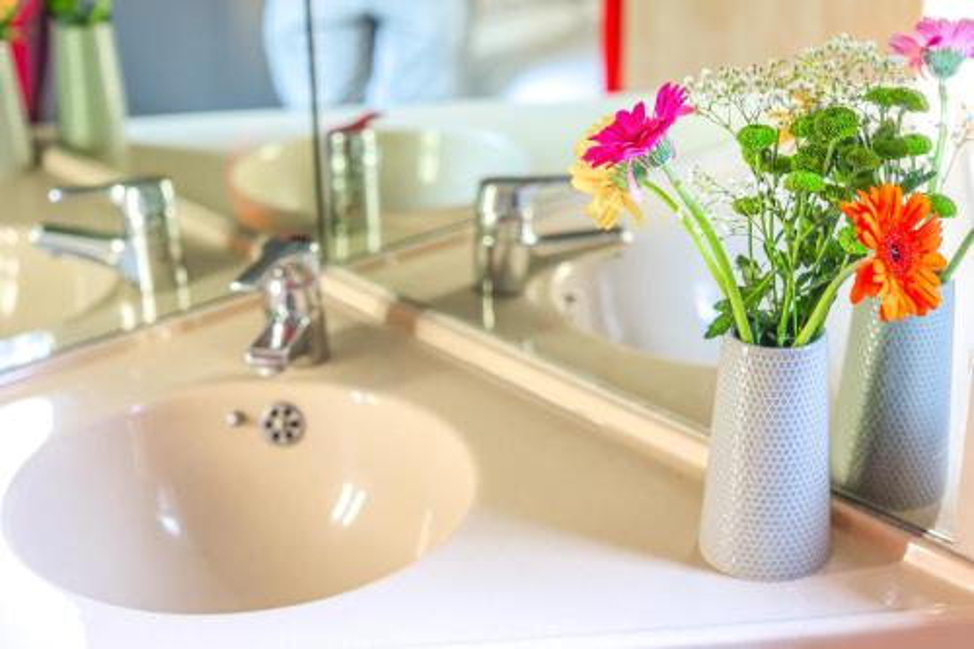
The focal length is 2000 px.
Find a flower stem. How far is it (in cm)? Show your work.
Position in the image: (717, 258)
Edge pixels: (665, 164), (752, 343)
Size in the image = sqrt((752 - 665)^2 + (343 - 164)^2) = 199 px
Real size: about 15.2 cm
Distance from the camera = focal length * real size / size in the image = 2000 * 15.2 / 199 = 152.8 cm
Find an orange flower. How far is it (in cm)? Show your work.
Position in the image: (897, 252)
Edge pixels: (885, 186), (910, 314)
Size in the image = sqrt((910 - 885)^2 + (314 - 186)^2) = 130 px
Real size: about 9.3 cm
Distance from the camera = focal length * real size / size in the image = 2000 * 9.3 / 130 = 143.1 cm
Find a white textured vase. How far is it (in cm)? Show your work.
Position in the image: (768, 462)
Edge pixels: (762, 579), (774, 347)
Size in the image = sqrt((774 - 762)^2 + (579 - 347)^2) = 232 px
Real size: about 18.2 cm
Distance from the camera = focal length * real size / size in the image = 2000 * 18.2 / 232 = 156.9 cm
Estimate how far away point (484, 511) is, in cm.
168.6
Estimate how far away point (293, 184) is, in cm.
228.1
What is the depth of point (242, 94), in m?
2.263
